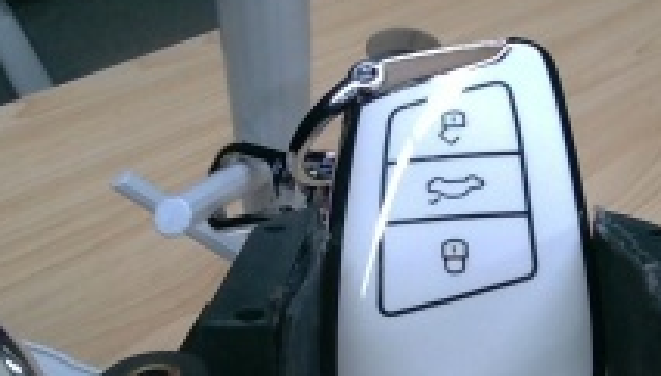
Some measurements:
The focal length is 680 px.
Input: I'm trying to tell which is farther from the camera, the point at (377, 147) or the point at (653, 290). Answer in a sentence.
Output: When the point at (377, 147) and the point at (653, 290) are compared by camera distance, the farther is the point at (377, 147).
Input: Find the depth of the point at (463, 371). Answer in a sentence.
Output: Along the camera's viewing axis, the point at (463, 371) is 0.091 m out.
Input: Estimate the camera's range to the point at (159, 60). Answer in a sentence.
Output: The z-distance from the camera to the point at (159, 60) is 0.427 m.
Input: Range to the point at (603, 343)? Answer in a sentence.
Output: The scene depth at the point at (603, 343) is 0.092 m.
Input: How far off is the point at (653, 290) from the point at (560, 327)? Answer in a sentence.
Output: A string stretched from the point at (560, 327) to the point at (653, 290) would measure 0.017 m.
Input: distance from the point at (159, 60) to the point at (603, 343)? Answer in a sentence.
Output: The straight-line distance between the point at (159, 60) and the point at (603, 343) is 0.378 m.
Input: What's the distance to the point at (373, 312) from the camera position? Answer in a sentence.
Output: From the lens, the point at (373, 312) is about 0.098 m away.
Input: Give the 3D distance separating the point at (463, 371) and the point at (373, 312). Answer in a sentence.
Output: Taking depth into account, the point at (463, 371) and the point at (373, 312) are 0.016 m apart.
